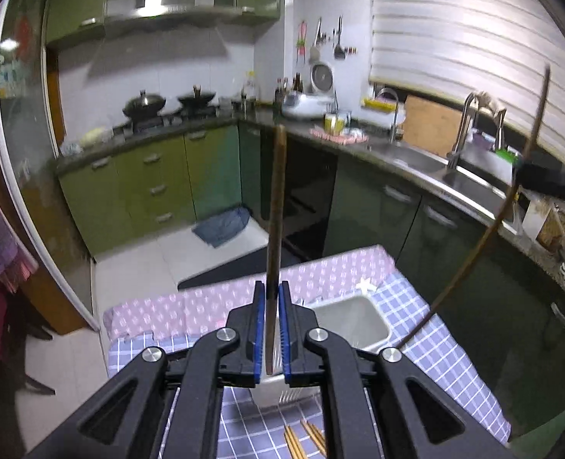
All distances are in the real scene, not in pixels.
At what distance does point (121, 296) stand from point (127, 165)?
2.694ft

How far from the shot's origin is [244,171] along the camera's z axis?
171.4 centimetres

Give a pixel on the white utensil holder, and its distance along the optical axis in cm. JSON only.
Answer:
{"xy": [350, 321], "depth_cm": 25.1}

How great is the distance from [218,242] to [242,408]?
4.778ft

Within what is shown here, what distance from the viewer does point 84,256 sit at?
118.2 centimetres

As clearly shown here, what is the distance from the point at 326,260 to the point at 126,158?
1332 millimetres

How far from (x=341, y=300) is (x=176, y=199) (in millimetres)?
1572

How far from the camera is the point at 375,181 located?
2.817 feet

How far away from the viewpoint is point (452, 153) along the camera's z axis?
0.831 meters

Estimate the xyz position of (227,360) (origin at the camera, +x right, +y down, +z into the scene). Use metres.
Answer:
(-0.018, 0.045, 0.070)

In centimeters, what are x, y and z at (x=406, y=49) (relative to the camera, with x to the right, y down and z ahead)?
(75.5, -106.4, 95.5)

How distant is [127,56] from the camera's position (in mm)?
1139

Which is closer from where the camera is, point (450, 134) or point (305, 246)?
point (450, 134)

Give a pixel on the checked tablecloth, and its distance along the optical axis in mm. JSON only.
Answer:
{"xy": [446, 359], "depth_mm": 300}

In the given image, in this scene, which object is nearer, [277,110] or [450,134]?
[450,134]

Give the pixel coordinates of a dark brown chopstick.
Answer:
(275, 209)

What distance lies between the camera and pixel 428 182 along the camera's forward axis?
708 mm

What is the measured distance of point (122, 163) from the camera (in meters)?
1.166

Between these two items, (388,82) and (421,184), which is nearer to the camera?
(421,184)

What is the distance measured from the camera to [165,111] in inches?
62.94
